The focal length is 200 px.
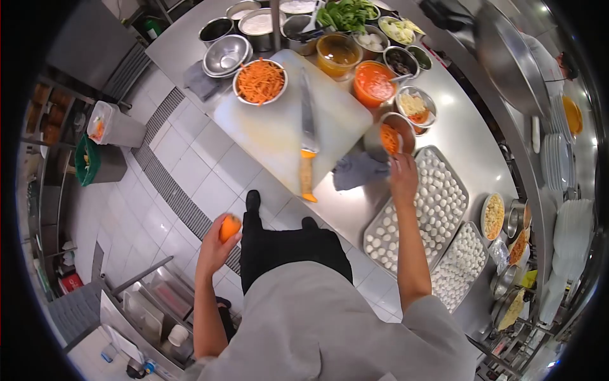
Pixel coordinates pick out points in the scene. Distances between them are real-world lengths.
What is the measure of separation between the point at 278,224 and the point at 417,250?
1.062 meters

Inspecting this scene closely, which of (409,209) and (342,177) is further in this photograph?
(342,177)

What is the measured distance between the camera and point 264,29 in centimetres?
49.9

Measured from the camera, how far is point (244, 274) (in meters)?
0.551

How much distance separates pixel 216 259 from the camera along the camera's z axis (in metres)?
0.365

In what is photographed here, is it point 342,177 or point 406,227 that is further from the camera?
point 342,177

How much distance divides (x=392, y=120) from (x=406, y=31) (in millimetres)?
408

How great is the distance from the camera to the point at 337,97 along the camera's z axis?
1.788 ft

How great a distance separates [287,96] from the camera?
1.753 feet

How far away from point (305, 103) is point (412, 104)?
34.9cm

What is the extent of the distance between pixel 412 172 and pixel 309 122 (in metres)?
0.316

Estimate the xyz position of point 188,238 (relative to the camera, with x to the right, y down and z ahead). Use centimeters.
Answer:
(-97.3, 39.8, 124.7)

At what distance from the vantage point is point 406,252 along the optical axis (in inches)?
16.37

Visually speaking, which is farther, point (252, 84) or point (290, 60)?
point (290, 60)

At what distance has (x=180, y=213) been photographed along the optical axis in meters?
1.245

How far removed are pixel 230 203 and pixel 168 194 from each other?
1.844ft

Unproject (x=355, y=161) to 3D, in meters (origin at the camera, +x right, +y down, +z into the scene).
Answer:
(0.121, -0.073, 0.548)

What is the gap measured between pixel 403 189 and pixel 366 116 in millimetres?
251

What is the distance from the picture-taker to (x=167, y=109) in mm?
1232

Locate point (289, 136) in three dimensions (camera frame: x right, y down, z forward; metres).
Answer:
(-0.068, -0.143, 0.538)

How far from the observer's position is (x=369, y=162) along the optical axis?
0.561 metres
